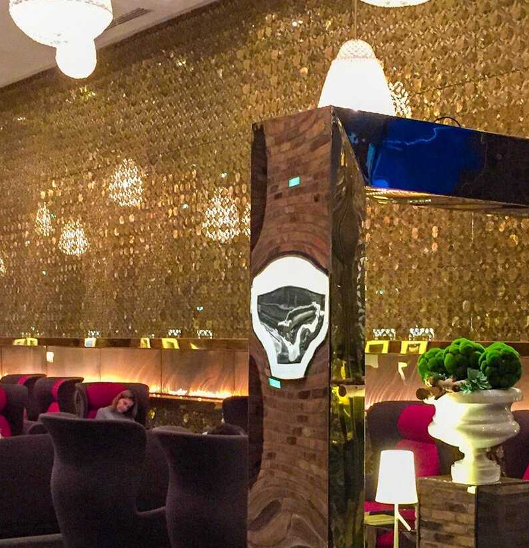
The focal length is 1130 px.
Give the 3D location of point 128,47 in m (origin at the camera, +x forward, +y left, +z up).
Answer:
(12.63, 1.48, 2.49)

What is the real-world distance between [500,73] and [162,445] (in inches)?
163

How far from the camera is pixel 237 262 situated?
1067cm

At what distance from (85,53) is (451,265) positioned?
3051 millimetres

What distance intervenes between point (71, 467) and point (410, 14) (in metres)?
4.68

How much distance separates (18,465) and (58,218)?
7146mm

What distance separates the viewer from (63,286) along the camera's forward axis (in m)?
13.7

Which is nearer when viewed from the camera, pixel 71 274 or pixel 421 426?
pixel 421 426

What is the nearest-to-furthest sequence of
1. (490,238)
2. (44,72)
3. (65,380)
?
(490,238) → (65,380) → (44,72)

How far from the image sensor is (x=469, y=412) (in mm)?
4154

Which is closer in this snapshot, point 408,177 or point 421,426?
point 408,177

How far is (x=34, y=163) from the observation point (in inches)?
573

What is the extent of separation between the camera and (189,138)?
38.0ft

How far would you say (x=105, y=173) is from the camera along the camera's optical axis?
42.7ft

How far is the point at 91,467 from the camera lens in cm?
581

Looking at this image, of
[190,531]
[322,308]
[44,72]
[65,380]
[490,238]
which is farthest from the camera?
[44,72]

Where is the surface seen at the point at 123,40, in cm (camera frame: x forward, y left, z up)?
(1269, 155, 257)

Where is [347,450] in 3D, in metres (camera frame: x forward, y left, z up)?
(3.66, -0.27, -0.58)

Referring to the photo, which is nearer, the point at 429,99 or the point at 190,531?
the point at 190,531

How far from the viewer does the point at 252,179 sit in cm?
408

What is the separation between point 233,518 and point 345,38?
5549 mm

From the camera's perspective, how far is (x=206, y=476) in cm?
493

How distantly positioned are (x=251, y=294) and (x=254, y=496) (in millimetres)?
716
